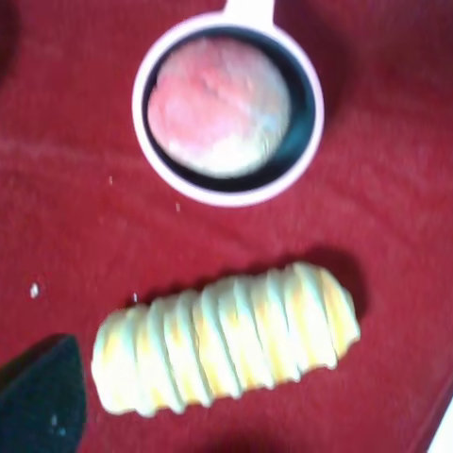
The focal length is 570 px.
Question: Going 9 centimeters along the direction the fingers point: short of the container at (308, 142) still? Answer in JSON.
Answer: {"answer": true}

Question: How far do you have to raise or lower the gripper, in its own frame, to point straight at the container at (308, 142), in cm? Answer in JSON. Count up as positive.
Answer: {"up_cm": 0.5}

